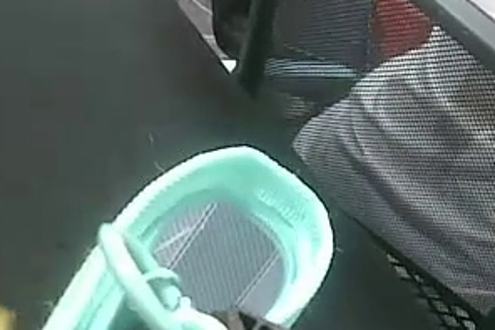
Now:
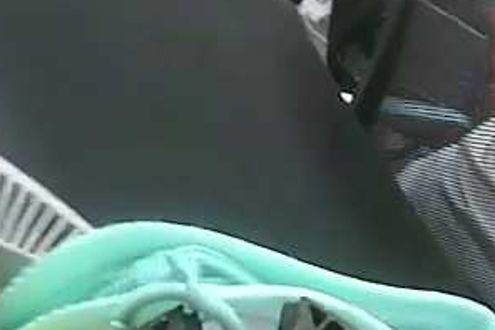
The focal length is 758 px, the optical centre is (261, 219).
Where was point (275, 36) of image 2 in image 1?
[145, 9]
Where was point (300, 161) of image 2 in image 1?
[184, 131]
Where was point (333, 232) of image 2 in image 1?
hidden
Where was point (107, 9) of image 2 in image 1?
out of view
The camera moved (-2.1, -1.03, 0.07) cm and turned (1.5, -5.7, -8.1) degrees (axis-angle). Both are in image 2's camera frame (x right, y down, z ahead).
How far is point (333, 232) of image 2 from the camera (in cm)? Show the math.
In image 1: hidden, so can't triangulate
Depth by eye ~ 52.7 cm
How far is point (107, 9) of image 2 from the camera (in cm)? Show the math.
In image 1: out of view, so can't triangulate
Depth by eye ~ 56.9 cm
